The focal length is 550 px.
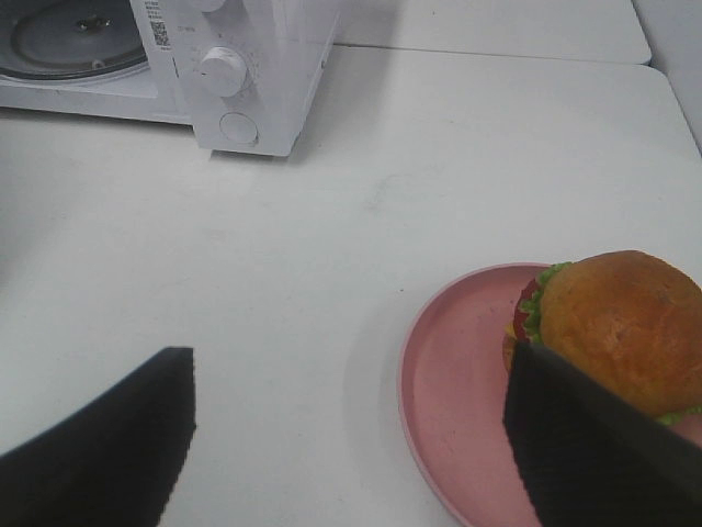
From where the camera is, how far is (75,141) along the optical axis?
0.577 meters

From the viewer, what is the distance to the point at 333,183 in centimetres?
53.0

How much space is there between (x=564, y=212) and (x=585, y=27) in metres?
0.352

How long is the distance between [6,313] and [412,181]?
36.4 cm

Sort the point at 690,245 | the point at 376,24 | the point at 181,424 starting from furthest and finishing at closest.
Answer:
1. the point at 376,24
2. the point at 690,245
3. the point at 181,424

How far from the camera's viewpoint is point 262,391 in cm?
38.8

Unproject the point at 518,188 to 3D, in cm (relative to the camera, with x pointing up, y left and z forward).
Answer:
(5.1, -15.9, 52.3)

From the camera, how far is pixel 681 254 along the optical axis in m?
0.468

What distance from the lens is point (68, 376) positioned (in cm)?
39.8

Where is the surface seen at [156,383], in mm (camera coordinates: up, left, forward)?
(-25, 35, 97)

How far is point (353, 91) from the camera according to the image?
63.3 centimetres

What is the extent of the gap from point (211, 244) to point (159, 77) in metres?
0.155

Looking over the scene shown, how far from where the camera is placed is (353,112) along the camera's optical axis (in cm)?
60.6

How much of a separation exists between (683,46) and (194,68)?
1.750ft

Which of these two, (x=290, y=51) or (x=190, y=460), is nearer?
(x=190, y=460)

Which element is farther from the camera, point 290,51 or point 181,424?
point 290,51

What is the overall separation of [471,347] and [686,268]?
8.10 inches

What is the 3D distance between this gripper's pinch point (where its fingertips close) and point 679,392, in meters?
0.232

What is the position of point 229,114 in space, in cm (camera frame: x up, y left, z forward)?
(11.7, 11.2, 50.4)

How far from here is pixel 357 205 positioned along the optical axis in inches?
20.07

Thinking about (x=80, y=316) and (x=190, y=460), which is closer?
(x=190, y=460)

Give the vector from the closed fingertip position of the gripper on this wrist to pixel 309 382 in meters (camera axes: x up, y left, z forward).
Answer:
(-0.069, 0.030, 0.271)

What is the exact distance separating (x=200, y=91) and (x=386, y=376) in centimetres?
29.6

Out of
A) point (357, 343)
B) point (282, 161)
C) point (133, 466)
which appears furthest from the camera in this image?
point (282, 161)

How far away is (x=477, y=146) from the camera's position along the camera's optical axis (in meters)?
0.566

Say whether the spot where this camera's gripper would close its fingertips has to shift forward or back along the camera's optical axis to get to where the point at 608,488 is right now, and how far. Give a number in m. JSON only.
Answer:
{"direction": "back", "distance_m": 0.040}

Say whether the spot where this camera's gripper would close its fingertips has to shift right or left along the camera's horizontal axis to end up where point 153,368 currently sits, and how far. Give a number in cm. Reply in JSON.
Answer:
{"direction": "left", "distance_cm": 3.7}
